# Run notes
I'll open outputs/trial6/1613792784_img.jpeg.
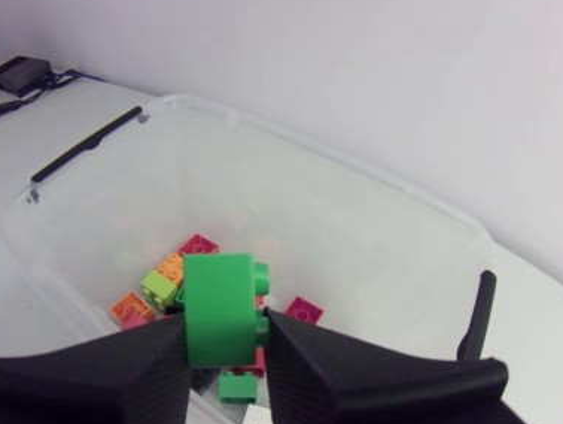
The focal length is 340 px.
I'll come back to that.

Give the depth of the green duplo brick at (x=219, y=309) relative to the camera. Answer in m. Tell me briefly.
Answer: Maybe 0.092 meters.
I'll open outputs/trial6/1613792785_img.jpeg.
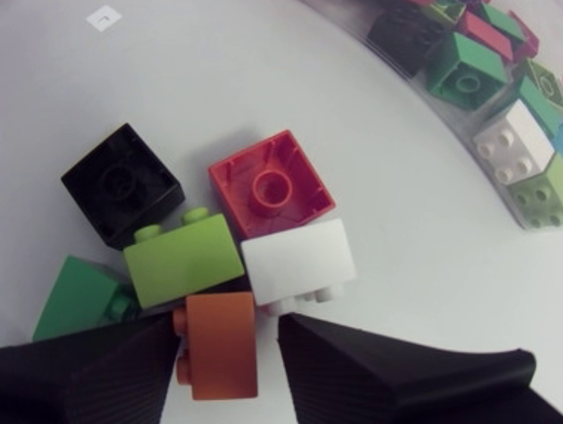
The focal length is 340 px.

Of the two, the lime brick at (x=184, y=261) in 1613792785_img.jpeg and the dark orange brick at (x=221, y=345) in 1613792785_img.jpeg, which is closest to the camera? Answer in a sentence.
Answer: The lime brick is closer.
